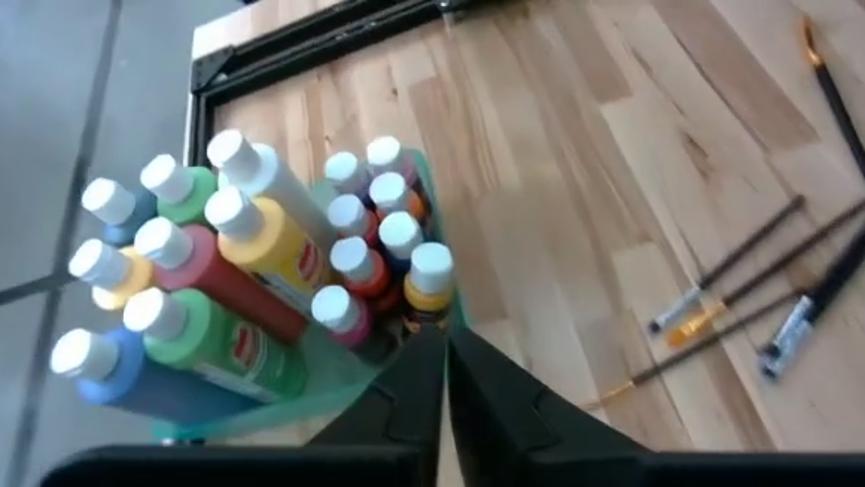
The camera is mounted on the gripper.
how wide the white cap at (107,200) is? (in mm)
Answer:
About 26 mm, judging by the image.
